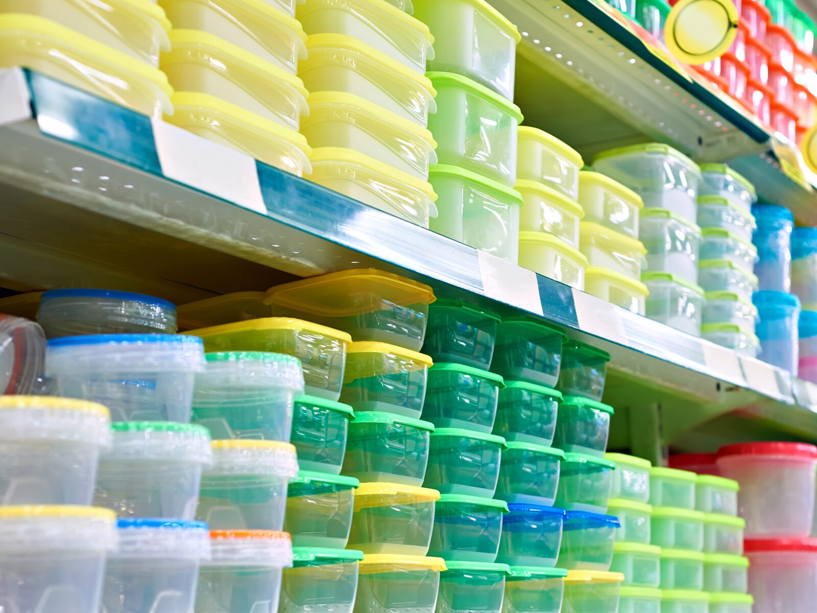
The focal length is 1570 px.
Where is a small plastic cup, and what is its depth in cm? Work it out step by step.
Location: (153, 469)
Endpoints: (94, 495), (209, 445)
Apparent size = sqrt((209 - 94)^2 + (495 - 445)^2) = 125 px
Physical size: about 11.0 cm
Depth = focal length * physical size / apparent size = 1570 * 11.0 / 125 = 138.2 cm
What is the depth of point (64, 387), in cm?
141.9
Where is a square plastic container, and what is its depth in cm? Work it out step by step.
Location: (475, 128)
Endpoints: (435, 73), (512, 186)
Apparent size = sqrt((512 - 435)^2 + (186 - 73)^2) = 137 px
Physical size: about 16.0 cm
Depth = focal length * physical size / apparent size = 1570 * 16.0 / 137 = 183.4 cm
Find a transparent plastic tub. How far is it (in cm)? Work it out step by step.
Location: (128, 374)
Endpoints: (48, 363), (194, 380)
Apparent size = sqrt((194 - 48)^2 + (380 - 363)^2) = 147 px
Physical size: about 13.2 cm
Depth = focal length * physical size / apparent size = 1570 * 13.2 / 147 = 141.0 cm
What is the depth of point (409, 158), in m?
1.706
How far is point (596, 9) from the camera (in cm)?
205.8
